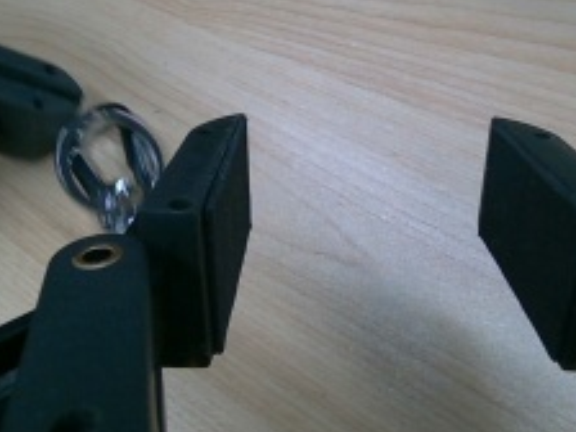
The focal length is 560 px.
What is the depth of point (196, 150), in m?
0.089
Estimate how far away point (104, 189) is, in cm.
15.1
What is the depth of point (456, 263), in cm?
13.4
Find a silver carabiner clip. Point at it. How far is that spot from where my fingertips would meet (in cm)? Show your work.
Where the fingertips would meet: at (364, 173), depth ≈ 11.2 cm
Silver carabiner clip: at (114, 196), depth ≈ 15.0 cm
Forward = object depth − fingertip depth = 15.0 − 11.2 = 3.8 cm
Right of the fingertips ≈ -6.4 cm
Down from the fingertips ≈ 0.8 cm
Distance = √(forward² + right² + down²) = √(3.8² + (-6.4)² + 0.8²) = 7.5 cm
